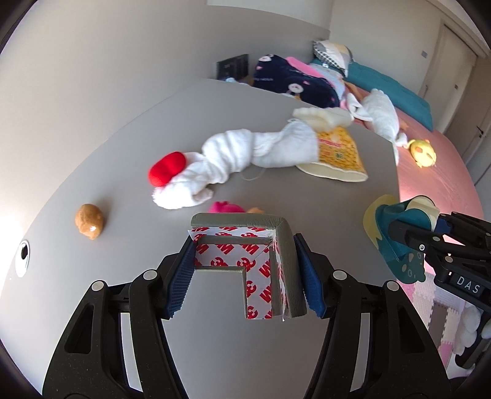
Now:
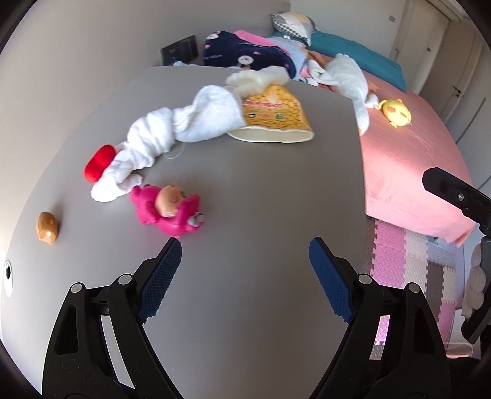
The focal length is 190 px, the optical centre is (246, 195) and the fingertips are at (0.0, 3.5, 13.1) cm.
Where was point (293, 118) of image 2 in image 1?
[351, 159]
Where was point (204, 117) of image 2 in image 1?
[280, 146]
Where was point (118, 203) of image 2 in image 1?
[182, 213]
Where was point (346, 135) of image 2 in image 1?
[389, 179]
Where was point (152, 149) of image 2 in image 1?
[229, 167]
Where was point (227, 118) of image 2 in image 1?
[304, 153]
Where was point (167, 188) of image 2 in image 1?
[254, 210]
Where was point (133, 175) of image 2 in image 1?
[205, 189]
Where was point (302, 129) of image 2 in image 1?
[359, 171]
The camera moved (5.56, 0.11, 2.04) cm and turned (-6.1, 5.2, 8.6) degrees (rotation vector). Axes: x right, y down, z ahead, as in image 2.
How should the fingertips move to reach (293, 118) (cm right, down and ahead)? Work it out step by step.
In image 1: (351, 159)
Lens distortion: too large to triangulate
Depth ≈ 21.8 cm
Right of the camera ≈ 6.0 cm
Down from the camera ≈ -9.6 cm
Offset = (right, down, depth) − fingertips = (6.0, -9.6, 21.8) − (0.0, 3.5, 13.1) = (6.0, -13.1, 8.7) cm
Between the fingers? no
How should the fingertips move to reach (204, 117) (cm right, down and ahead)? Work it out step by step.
In image 1: (280, 146)
Lens distortion: too large to triangulate
Depth ≈ 18.2 cm
Right of the camera ≈ -4.3 cm
Down from the camera ≈ -8.1 cm
Offset = (right, down, depth) − fingertips = (-4.3, -8.1, 18.2) − (0.0, 3.5, 13.1) = (-4.3, -11.6, 5.1) cm
Between the fingers? no
